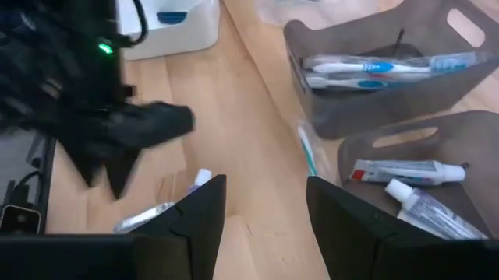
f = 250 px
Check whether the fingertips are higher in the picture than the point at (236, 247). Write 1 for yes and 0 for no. 1.
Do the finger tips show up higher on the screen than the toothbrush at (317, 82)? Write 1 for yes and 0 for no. 0.
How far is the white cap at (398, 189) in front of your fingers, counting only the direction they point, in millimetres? Approximately 113 mm.
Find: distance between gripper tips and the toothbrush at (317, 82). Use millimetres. I'd put it at 255 mm.
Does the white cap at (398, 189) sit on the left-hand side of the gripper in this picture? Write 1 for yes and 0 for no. 0
